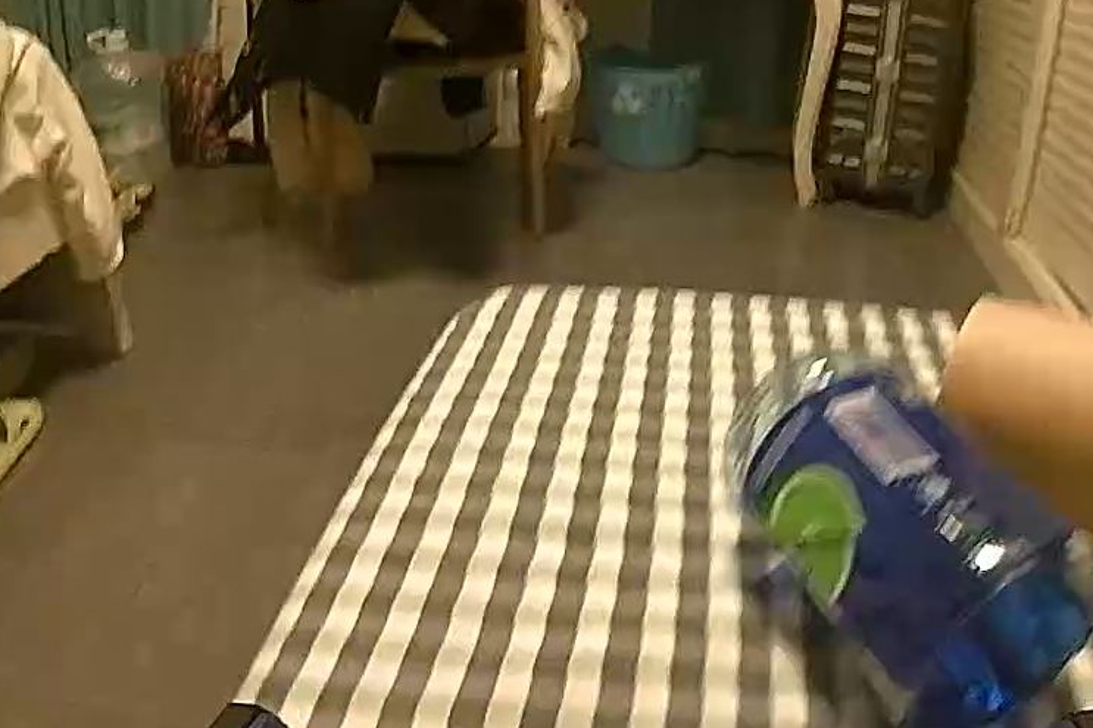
### Is the blue bottle small enough across to fit a 25 mm opening?
[A] Yes [B] No
[B] No

### Can you tell me which is farther away, the blue bottle or the brown paper cup at (1084, 411)?
[A] the blue bottle [B] the brown paper cup
[B] the brown paper cup

